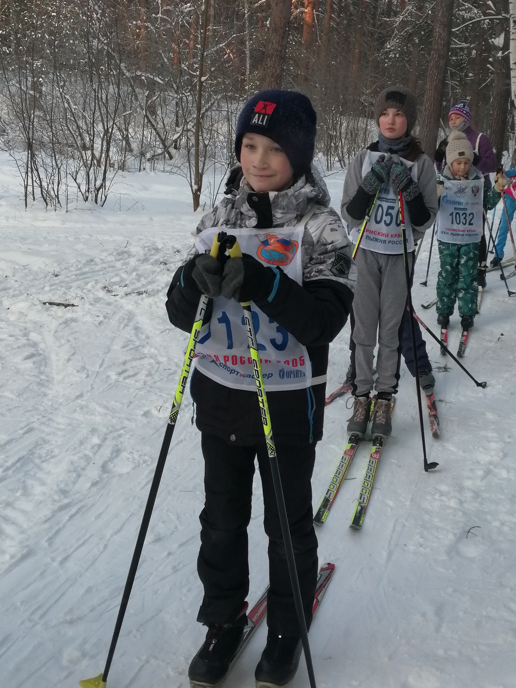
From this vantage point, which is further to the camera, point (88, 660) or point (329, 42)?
point (329, 42)

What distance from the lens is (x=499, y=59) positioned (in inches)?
805

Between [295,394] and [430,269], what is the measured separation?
7105 millimetres

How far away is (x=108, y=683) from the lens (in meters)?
2.80

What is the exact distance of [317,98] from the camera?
2004 cm

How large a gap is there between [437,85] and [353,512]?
39.1 feet

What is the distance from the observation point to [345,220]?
5442 mm

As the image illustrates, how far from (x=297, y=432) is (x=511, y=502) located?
196 centimetres

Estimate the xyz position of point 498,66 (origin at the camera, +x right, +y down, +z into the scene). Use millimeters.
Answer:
(7048, -8177, 21204)

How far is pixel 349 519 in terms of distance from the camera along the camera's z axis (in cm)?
393

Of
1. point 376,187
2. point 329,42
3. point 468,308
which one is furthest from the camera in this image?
point 329,42

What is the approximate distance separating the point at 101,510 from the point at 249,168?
7.26ft

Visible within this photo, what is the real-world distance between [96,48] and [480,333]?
1007 cm

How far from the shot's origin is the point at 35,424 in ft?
16.2

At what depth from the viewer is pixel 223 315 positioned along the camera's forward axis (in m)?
2.58

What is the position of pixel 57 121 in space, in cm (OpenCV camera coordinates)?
(-332, -371, 1278)

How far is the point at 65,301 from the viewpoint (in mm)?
7205

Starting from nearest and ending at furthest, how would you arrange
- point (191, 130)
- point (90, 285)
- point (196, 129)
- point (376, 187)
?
point (376, 187) → point (90, 285) → point (196, 129) → point (191, 130)

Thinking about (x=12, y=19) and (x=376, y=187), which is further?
(x=12, y=19)

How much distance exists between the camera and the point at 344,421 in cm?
510

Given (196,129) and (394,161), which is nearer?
(394,161)

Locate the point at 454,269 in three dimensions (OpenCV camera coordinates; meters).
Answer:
(1.71, -0.65, 6.43)

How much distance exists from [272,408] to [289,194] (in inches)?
28.9
